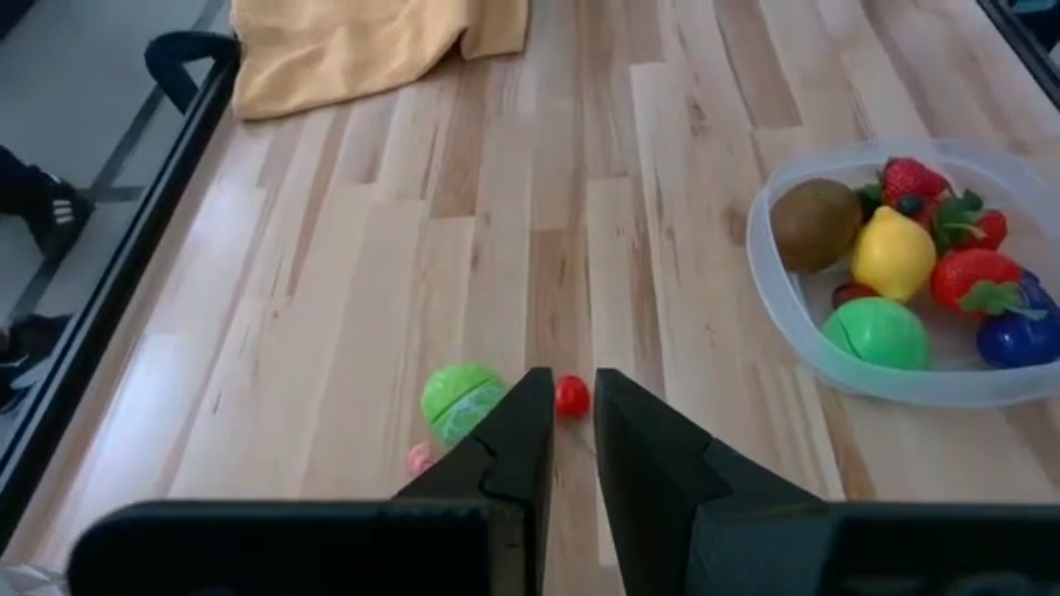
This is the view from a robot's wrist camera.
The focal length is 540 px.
Euclidean distance the kiwi @ x=815, y=224 to the lemon @ x=896, y=250 ... 45 mm
width of the kiwi @ x=815, y=224 ... 62 mm
viewer distance to the kiwi @ x=815, y=224 ... 317 mm
